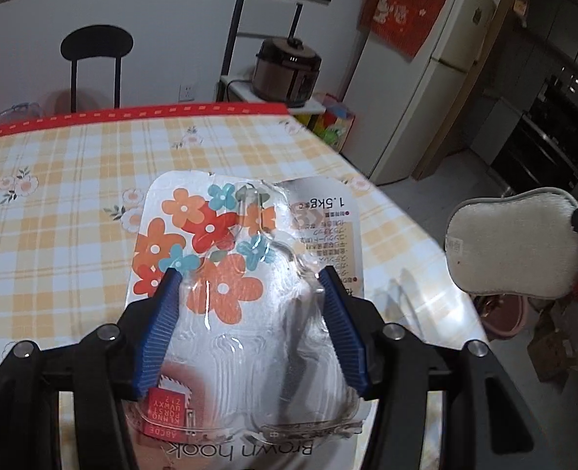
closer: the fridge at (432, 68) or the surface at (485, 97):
the fridge at (432, 68)
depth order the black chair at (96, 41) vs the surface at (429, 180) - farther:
the surface at (429, 180)
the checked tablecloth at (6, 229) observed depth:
24 cm
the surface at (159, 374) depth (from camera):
10 cm
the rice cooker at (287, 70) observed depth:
108 cm
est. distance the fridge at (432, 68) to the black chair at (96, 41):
145 cm
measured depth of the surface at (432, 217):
184 cm
